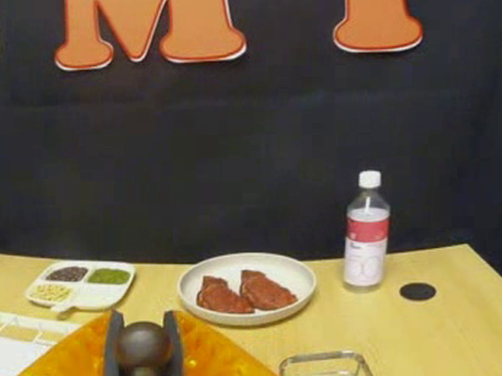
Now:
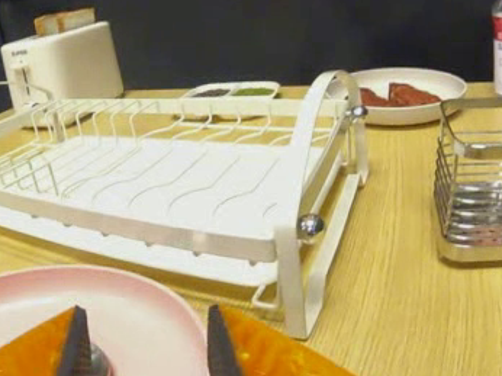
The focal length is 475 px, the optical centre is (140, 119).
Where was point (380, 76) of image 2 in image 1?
[233, 262]
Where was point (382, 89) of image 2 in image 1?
[234, 278]
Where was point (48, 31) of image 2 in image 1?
out of view
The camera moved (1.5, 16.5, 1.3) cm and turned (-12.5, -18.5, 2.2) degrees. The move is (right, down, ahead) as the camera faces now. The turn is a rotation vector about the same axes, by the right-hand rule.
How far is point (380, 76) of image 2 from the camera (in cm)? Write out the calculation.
In image 1: (233, 262)
Lens distortion: too large to triangulate
Depth by eye ≈ 64.1 cm
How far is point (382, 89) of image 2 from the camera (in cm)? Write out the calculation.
In image 1: (234, 278)
Lens distortion: too large to triangulate
Depth by eye ≈ 62.1 cm
